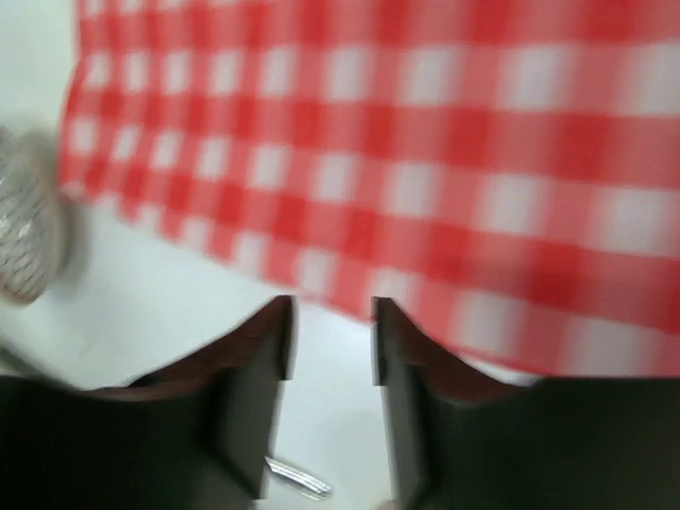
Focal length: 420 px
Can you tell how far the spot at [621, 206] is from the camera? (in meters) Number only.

0.20

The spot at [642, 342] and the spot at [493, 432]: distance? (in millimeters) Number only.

189

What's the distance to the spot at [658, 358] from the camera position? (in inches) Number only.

7

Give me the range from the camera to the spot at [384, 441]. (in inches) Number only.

12

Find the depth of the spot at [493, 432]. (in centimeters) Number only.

4

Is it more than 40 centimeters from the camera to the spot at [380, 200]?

nope

